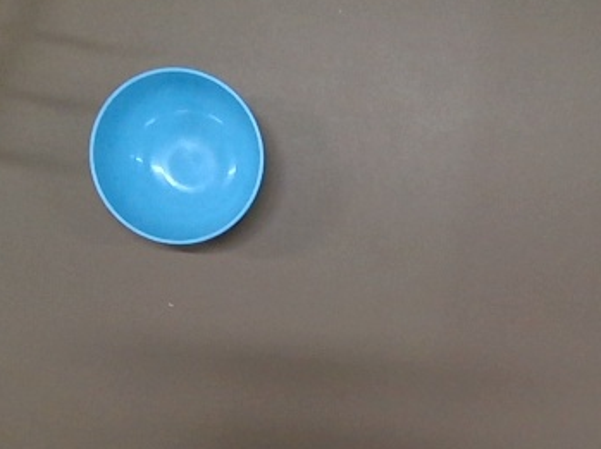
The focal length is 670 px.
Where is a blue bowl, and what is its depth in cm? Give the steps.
Position in the image: (174, 143)
Endpoints: (176, 67), (176, 243)
Size in the image = 243 - 67 = 176 px
Real size: about 13.6 cm
Distance from the camera = focal length * real size / size in the image = 670 * 13.6 / 176 = 51.8 cm
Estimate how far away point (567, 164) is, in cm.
56.6
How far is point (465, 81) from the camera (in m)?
0.556
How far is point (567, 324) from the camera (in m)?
0.584
